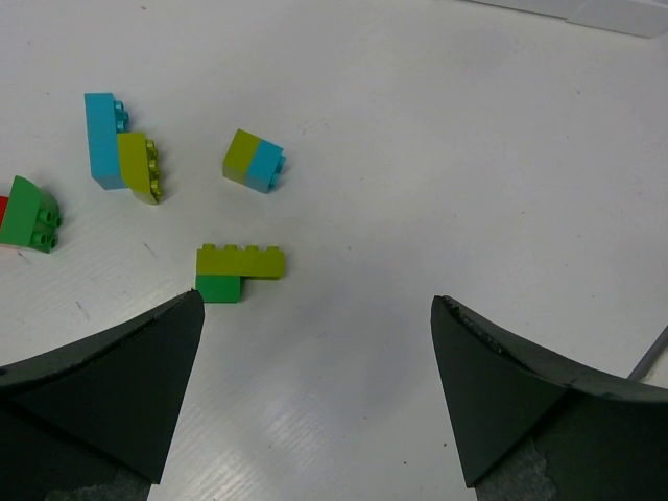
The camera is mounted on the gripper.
<question>Sliding the green brick at x=218, y=289 straight sideways in the image until it meets the cyan brick at x=101, y=138, which direction would it travel: right or left?</question>
<answer>left</answer>
<question>With a dark bar growing down from the image's top, would the cyan brick at x=101, y=138 stay uncovered longer than the green brick at x=218, y=289?</question>
<answer>no</answer>
<question>If the green brick at x=218, y=289 were moved to the other side of the cyan brick at x=101, y=138, which way would it travel in the picture, left or right?</question>
<answer>left</answer>
<question>If the photo is trimmed a little at a time from the top, which of the green brick at x=218, y=289 or the cyan brick at x=101, y=138 gets cut off first?</question>
<answer>the cyan brick</answer>
